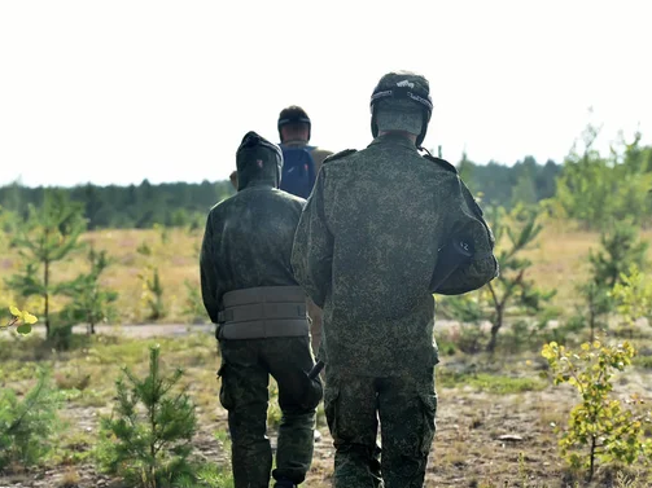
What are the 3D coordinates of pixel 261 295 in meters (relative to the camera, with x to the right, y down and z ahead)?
(-0.33, 0.26, 4.12)

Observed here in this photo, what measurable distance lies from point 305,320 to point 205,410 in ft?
10.9

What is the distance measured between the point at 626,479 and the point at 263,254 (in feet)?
9.11

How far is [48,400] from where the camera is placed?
5740 millimetres

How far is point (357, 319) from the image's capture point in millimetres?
3372

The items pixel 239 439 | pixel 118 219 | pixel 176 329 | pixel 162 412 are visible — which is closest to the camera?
pixel 239 439

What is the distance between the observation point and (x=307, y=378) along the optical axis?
4135mm

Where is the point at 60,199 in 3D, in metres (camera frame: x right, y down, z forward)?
(-3.58, -0.59, 10.99)

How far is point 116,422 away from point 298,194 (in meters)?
2.05

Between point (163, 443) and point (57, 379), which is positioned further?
point (57, 379)

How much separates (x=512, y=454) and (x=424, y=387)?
8.86 feet

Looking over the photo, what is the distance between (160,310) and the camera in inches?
550

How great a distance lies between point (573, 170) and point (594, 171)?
8.57 feet

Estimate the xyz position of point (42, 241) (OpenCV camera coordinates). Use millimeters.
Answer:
(-3705, -34, 10664)

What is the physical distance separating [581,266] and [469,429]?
13629 millimetres

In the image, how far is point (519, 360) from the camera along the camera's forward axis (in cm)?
921

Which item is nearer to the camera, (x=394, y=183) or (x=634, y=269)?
(x=394, y=183)

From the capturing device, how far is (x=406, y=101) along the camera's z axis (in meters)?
3.43

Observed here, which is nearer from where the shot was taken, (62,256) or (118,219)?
(62,256)

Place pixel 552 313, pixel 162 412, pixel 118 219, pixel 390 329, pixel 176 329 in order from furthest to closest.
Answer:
1. pixel 118 219
2. pixel 176 329
3. pixel 552 313
4. pixel 162 412
5. pixel 390 329

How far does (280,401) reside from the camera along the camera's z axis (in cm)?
425

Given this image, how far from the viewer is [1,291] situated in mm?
13283

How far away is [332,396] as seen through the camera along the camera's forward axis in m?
3.44
